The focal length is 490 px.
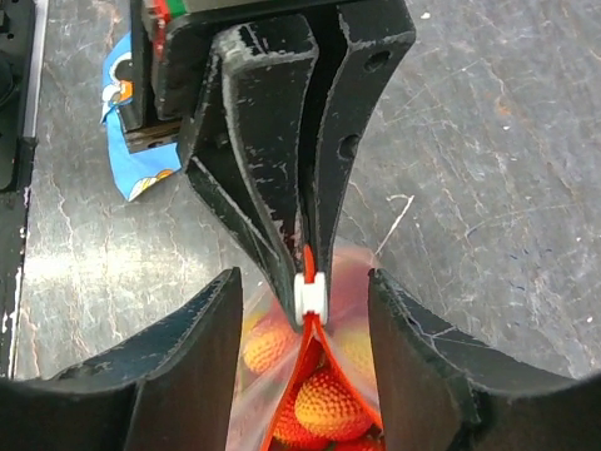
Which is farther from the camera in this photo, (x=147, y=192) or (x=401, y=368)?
(x=147, y=192)

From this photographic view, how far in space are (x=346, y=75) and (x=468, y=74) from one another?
40.5 cm

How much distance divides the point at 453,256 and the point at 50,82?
1.295ft

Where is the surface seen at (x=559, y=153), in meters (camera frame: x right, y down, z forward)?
(0.249, -0.069, 0.461)

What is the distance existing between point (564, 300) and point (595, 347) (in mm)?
46

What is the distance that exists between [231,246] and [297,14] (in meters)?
0.314

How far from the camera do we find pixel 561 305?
41.9cm

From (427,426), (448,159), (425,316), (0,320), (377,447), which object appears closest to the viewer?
(427,426)

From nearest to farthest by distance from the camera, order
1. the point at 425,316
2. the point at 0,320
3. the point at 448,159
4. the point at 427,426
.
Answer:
the point at 427,426 < the point at 425,316 < the point at 0,320 < the point at 448,159

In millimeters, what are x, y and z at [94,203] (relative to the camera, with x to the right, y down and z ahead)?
(-174, -19, 416)

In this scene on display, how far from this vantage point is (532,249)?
431 millimetres

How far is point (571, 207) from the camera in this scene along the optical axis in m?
0.446

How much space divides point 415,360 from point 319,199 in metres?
0.081

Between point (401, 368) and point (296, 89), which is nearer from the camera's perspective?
point (401, 368)

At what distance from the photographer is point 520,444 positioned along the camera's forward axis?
1.94 inches

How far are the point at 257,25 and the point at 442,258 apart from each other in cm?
35.1

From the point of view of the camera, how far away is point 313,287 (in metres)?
0.173

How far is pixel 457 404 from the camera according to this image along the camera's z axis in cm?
5.9

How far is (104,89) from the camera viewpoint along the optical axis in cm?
42.5

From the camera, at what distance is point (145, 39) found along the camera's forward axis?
12.1cm

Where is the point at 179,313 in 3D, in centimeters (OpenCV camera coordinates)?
(-2.6, 1.9, 10.6)

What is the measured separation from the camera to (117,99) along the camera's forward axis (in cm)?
41.9

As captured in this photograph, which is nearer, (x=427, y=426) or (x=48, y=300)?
(x=427, y=426)
